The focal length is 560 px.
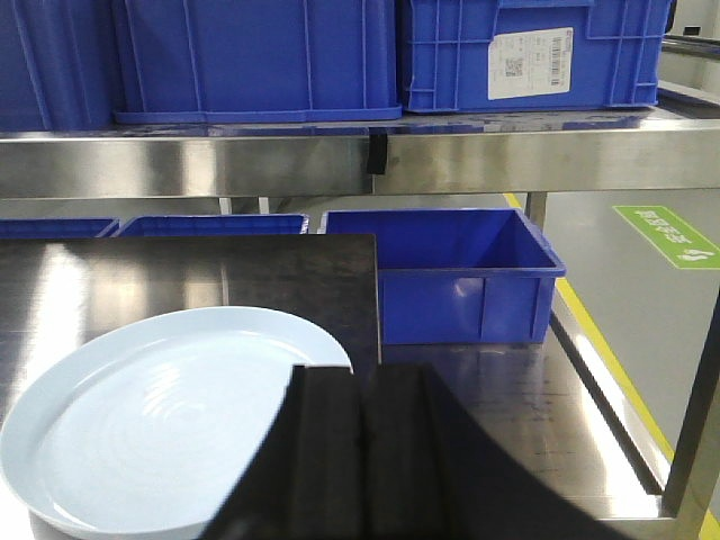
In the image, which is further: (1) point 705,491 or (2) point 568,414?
(2) point 568,414

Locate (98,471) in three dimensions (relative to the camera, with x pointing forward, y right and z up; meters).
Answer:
(0.284, -0.133, -0.113)

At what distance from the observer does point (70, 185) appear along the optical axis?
1.750 feet

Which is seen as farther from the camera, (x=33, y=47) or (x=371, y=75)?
(x=371, y=75)

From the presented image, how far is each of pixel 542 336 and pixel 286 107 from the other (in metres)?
0.736

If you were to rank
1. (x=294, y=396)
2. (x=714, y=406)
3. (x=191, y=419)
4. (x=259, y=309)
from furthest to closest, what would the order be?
(x=714, y=406) > (x=259, y=309) > (x=191, y=419) > (x=294, y=396)

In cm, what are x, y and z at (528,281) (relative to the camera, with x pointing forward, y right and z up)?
(106.5, 32.2, -6.1)

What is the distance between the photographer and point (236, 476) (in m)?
0.272

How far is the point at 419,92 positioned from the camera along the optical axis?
2.157 feet

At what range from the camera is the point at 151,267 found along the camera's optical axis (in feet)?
1.689

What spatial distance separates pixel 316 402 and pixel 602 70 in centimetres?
69.6

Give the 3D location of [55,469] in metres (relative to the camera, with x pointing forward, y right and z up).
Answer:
(0.284, -0.155, -0.112)

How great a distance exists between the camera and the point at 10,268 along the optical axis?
0.537 meters

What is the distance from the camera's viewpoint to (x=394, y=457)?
0.278 ft

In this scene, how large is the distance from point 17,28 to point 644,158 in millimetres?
620

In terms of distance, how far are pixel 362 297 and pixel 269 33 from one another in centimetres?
37.0

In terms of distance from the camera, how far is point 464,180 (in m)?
0.545

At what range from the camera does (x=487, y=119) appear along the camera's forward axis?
631 mm

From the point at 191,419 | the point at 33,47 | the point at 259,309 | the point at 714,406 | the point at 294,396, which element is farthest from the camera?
the point at 714,406

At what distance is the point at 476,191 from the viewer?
54.8 centimetres

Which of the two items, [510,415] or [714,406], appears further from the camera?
[510,415]

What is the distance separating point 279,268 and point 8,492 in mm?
291

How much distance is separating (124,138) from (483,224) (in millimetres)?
964
